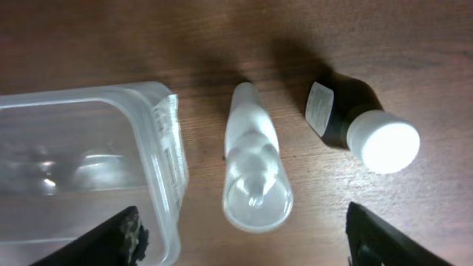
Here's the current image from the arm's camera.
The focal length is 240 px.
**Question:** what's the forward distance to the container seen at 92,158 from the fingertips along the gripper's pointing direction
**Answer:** About 15.0 cm.

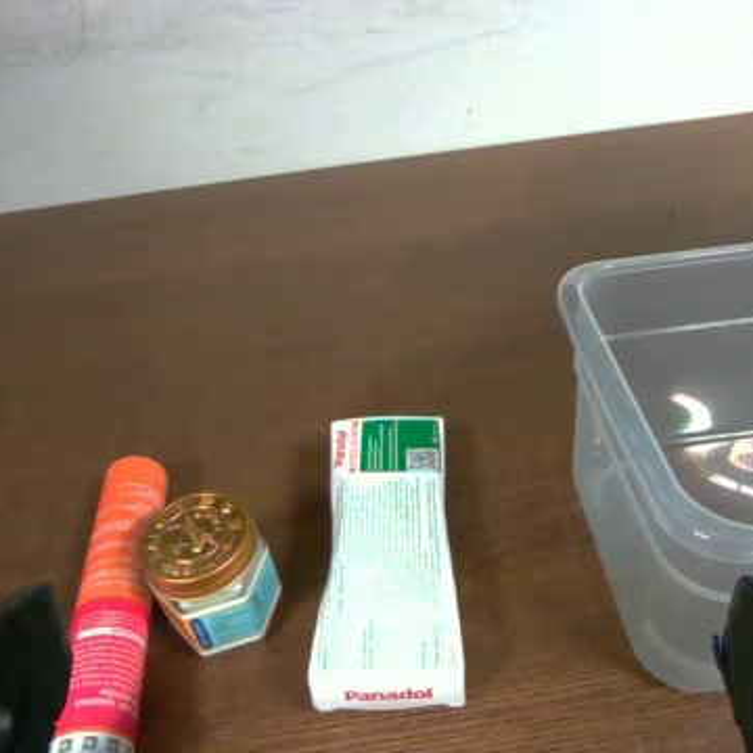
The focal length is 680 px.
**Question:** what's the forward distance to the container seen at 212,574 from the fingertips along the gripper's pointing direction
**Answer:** About 10.7 cm.

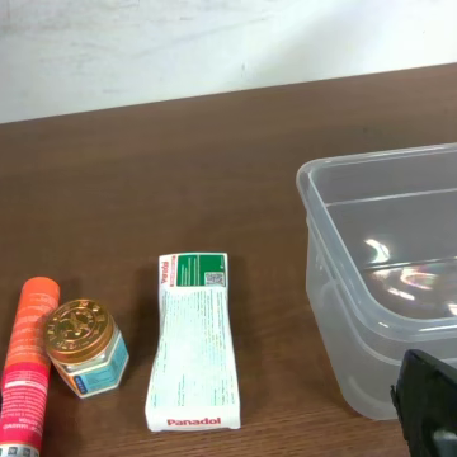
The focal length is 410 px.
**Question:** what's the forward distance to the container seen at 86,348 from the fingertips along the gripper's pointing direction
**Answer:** About 10.7 cm.

